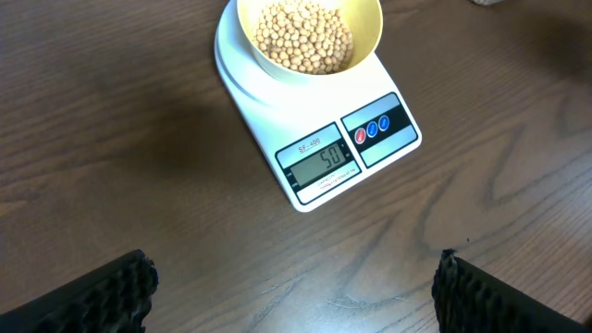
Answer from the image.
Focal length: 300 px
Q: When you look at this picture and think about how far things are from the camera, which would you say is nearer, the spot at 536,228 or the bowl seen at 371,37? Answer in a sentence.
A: The spot at 536,228 and the bowl seen at 371,37 differ in depth, and the closer of them is the bowl seen at 371,37.
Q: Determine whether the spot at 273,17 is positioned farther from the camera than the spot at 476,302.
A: Yes
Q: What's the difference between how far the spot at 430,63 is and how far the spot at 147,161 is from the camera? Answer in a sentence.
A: The depth offset of the spot at 430,63 relative to the spot at 147,161 is 69 millimetres.
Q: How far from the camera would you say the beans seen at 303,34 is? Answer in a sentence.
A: Looking through the camera, the beans seen at 303,34 are about 268 millimetres away.
